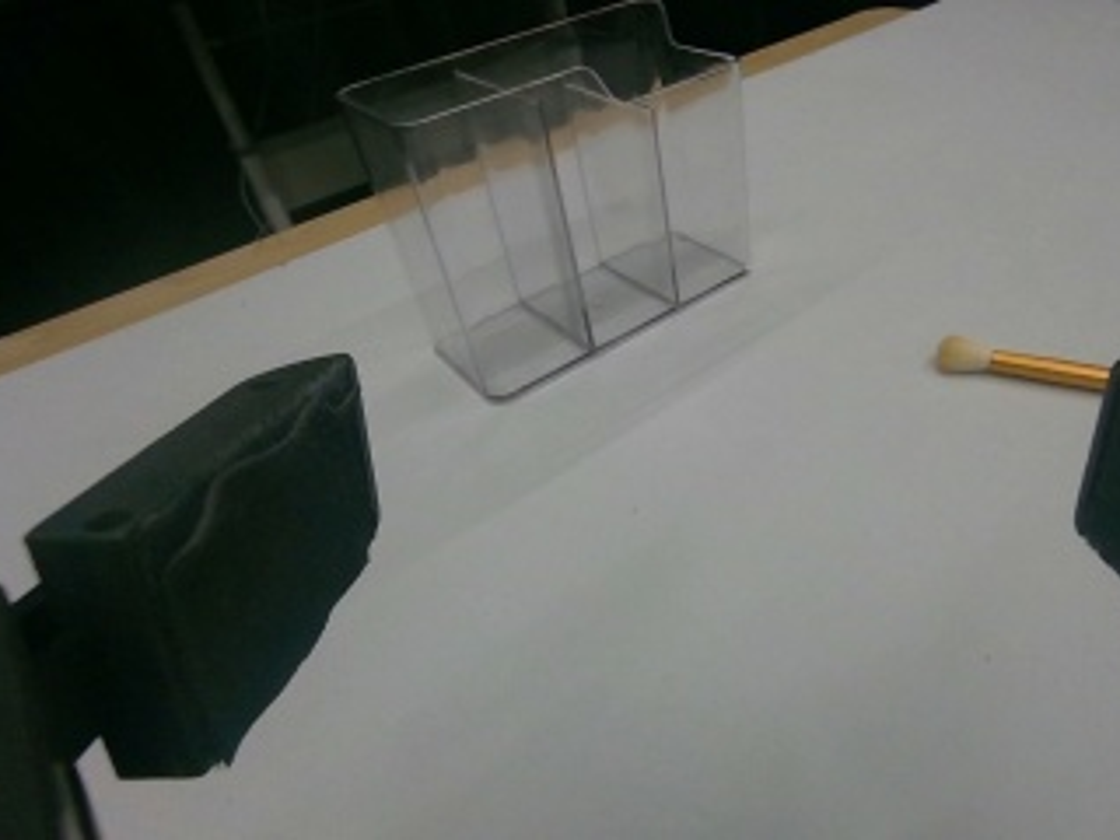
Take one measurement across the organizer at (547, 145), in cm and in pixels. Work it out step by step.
Actual size ≈ 12.9 cm
Edges: (399, 251), (738, 129)
Size in pixels = √((738 - 399)² + (251 - 129)²) = 360 px
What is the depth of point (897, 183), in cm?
37.7
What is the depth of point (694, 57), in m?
0.287
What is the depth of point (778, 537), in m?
0.210
